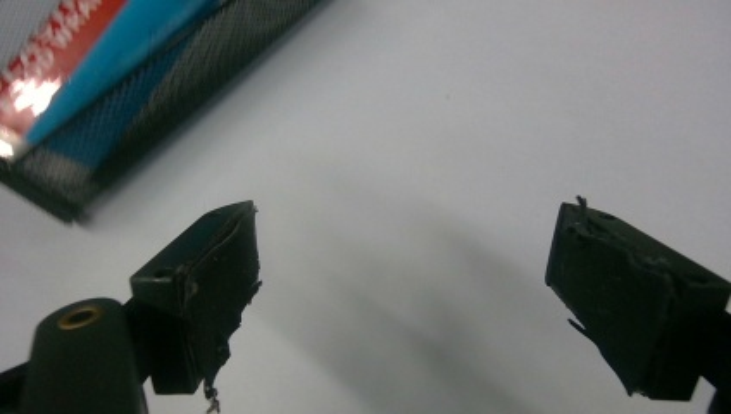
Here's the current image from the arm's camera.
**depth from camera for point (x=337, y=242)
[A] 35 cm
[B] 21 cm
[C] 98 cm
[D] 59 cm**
B

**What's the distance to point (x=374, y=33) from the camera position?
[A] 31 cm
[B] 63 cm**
A

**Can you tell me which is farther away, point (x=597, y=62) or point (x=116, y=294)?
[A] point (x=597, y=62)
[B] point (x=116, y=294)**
A

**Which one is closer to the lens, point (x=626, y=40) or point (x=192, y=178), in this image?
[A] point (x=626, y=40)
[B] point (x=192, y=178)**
B

